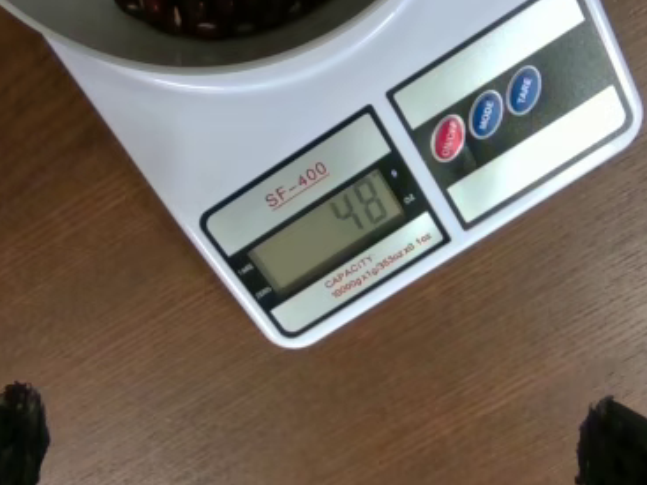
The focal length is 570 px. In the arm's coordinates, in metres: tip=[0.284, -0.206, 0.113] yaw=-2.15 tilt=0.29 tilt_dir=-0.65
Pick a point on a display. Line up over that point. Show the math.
Display: at (341, 238)
Going straight down, the gripper lands at: (314, 272)
Gap right in the picture ≈ 0.009 m
Gap up in the picture ≈ 0.012 m
Picture right, in the arm's axes = (cos(yaw), sin(yaw)) = (cos(-2.15), sin(-2.15)) = (-0.547, -0.837)
Picture up, in the arm's axes = (-sin(yaw), cos(yaw)) = (0.837, -0.547)
Move = gap right · picture right + gap up · picture up = 0.009 · (-0.547, -0.837) + 0.012 · (0.837, -0.547) = (0.005, -0.014) m
New position = tip + move = (0.284, -0.206) + (0.005, -0.014) = (0.289, -0.220) m
Distance to move = √(0.005² + (-0.014)²) = 0.015 m
Lined up already (within 0.02 m)? 0.015 < 0.02, so yes
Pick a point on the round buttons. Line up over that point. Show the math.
Round buttons: at (485, 104)
Going straight down, the gripper lands at: (314, 272)
Gap right in the picture ≈ 0.055 m
Gap up in the picture ≈ 0.058 m
Picture right, in the arm's axes = (cos(yaw), sin(yaw)) = (cos(-2.15), sin(-2.15)) = (-0.547, -0.837)
Picture up, in the arm's axes = (-sin(yaw), cos(yaw)) = (0.837, -0.547)
Move = gap right · picture right + gap up · picture up = 0.055 · (-0.547, -0.837) + 0.058 · (0.837, -0.547) = (0.018, -0.078) m
New position = tip + move = (0.284, -0.206) + (0.018, -0.078) = (0.302, -0.284) m
Distance to move = √(0.018² + (-0.078)²) = 0.080 m
Lined up already (within 0.02 m)? 0.080 ≥ 0.02, so no
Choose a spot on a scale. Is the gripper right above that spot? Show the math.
Scale: at (535, 171)
Going straight down, the gripper lands at: (314, 272)
Gap right in the picture ≈ 0.075 m
Gap up in the picture ≈ 0.036 m
Picture right, in the arm's axes = (cos(yaw), sin(yaw)) = (cos(-2.15), sin(-2.15)) = (-0.547, -0.837)
Picture up, in the arm's axes = (-sin(yaw), cos(yaw)) = (0.837, -0.547)
Move = gap right · picture right + gap up · picture up = 0.075 · (-0.547, -0.837) + 0.036 · (0.837, -0.547) = (-0.011, -0.082) m
New position = tip + move = (0.284, -0.206) + (-0.011, -0.082) = (0.273, -0.288) m
Distance to move = √((-0.011)² + (-0.082)²) = 0.083 m
Lined up (within 0.02 m)? 0.083 ≥ 0.02, so no
